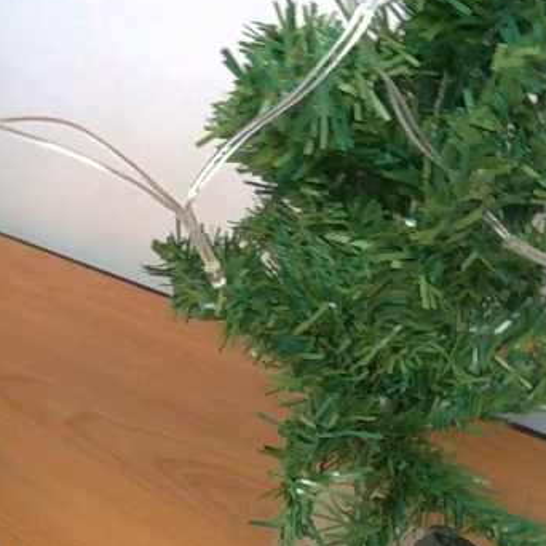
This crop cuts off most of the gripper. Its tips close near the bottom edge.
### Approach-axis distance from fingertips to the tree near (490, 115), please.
Approx. 132 millimetres.

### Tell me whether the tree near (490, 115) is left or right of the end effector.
Right, no doubt.

